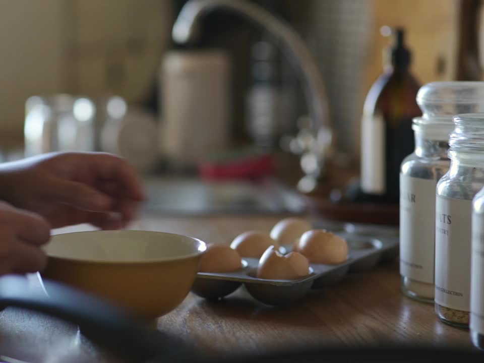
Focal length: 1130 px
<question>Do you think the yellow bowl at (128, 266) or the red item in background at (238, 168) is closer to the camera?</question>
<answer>yellow bowl</answer>
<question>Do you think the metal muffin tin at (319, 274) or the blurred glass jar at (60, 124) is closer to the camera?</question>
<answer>metal muffin tin</answer>
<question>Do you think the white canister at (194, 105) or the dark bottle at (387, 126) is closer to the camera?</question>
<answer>dark bottle</answer>
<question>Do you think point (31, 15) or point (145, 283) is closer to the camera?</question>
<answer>point (145, 283)</answer>
